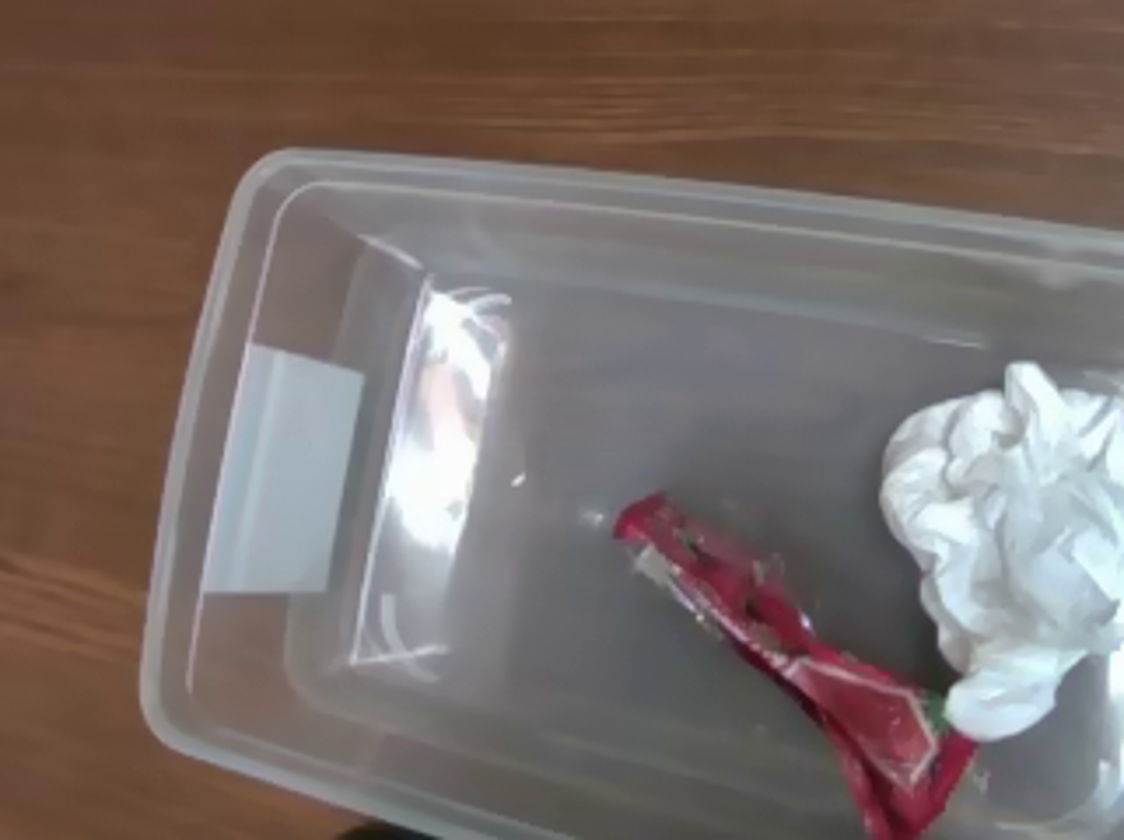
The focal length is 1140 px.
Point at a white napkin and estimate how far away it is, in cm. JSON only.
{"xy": [1020, 477], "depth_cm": 32.3}
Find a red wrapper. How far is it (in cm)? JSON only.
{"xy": [901, 757], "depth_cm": 35.5}
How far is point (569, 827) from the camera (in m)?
0.372
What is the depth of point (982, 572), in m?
0.323
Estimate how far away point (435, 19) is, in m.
0.452
